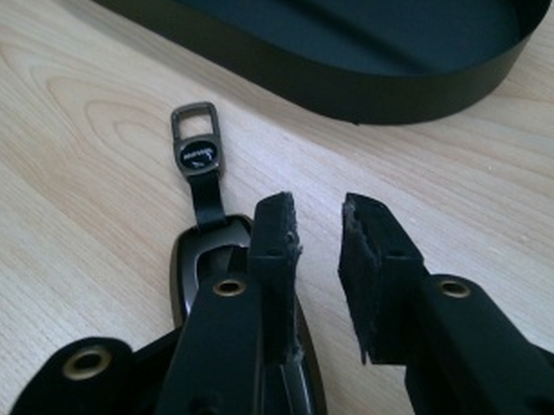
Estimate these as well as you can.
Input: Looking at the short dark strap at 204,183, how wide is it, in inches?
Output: 0.4 in
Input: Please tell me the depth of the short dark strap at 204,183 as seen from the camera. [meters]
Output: 0.156 m
